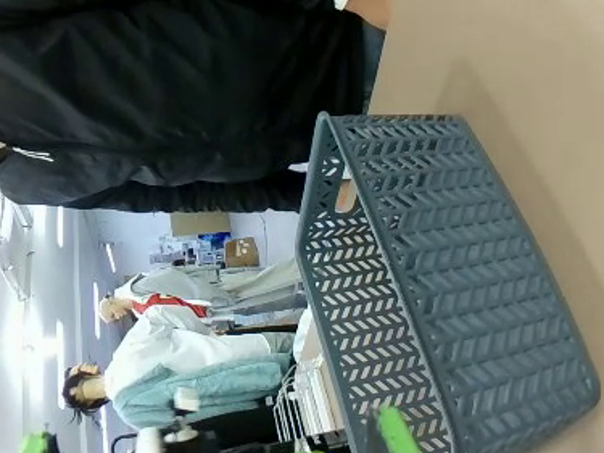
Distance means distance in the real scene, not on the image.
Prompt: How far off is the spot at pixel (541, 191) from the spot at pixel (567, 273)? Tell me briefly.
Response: Estimated: 2.7 in.

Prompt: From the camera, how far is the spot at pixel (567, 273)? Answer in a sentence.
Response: I'd say 16.3 in.

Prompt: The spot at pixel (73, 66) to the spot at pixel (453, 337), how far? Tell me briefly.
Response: Around 22.5 in, point to point.

